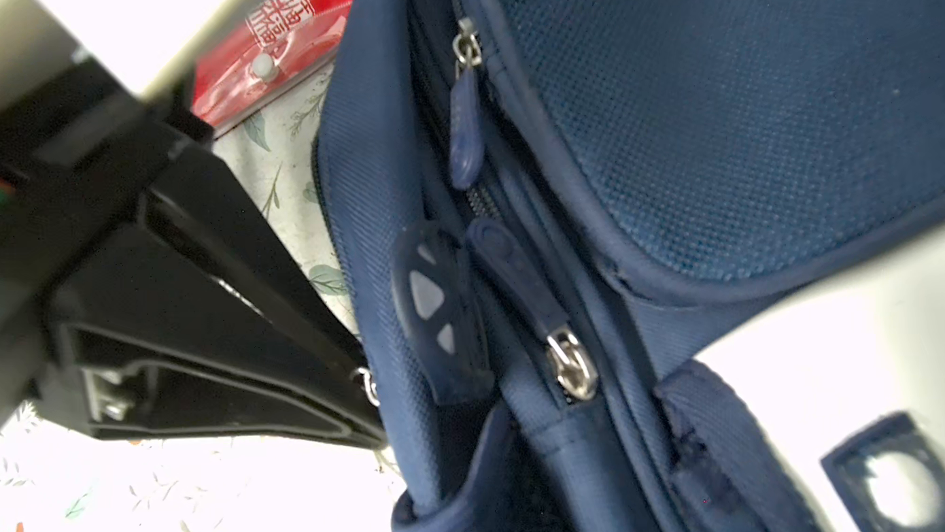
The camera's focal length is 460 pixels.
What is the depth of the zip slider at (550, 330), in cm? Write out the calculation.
True size ~ 4.5 cm
Endpoints: (477, 218), (593, 395)
Size in pixels = sqrt((593 - 477)**2 + (395 - 218)**2) = 212 px
Distance = focal length * true size / size in pixels = 460 * 4.5 / 212 = 9.8 cm
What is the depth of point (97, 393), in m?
0.106
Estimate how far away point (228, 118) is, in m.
0.254
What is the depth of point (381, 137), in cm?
10.9
